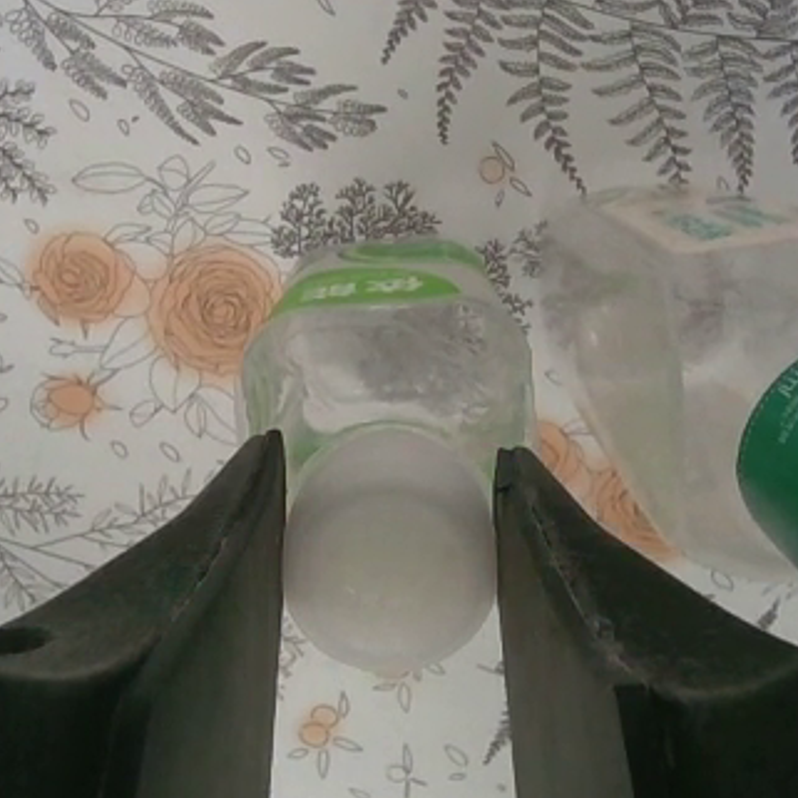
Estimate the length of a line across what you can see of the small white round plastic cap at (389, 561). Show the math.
Actual size: about 3.6 cm
Edge pixels: (389, 428), (389, 674)
Apparent size = 674 - 428 = 246 px
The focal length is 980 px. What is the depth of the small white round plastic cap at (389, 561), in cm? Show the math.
Depth = focal length * actual size / apparent size = 980 * 3.6 / 246 = 14.3 cm
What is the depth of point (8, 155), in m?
0.281
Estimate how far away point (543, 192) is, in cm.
28.6
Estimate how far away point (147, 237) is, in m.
0.287
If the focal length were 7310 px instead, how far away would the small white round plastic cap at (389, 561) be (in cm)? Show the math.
Depth = focal length * actual size / apparent size = 7310 * 3.6 / 246 = 107.0 cm
